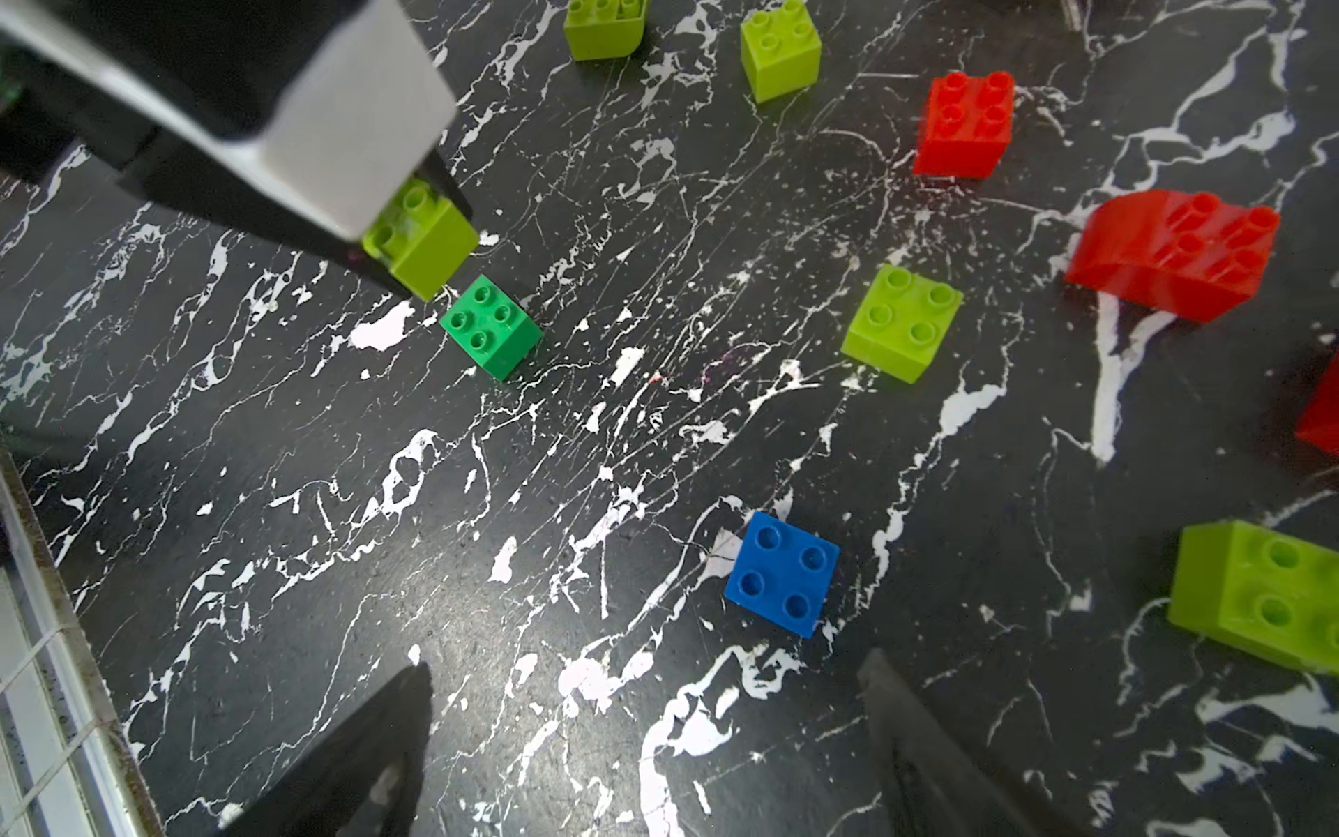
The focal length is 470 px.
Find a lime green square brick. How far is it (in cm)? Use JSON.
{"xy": [902, 319], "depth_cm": 18.0}
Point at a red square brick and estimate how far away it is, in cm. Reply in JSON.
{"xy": [963, 123], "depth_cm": 19.8}
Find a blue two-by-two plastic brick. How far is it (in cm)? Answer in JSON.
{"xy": [783, 572], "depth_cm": 16.6}
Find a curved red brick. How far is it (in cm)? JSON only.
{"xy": [1174, 253], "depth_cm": 16.5}
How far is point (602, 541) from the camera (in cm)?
20.1
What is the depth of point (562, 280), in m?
0.24
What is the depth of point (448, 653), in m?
0.20
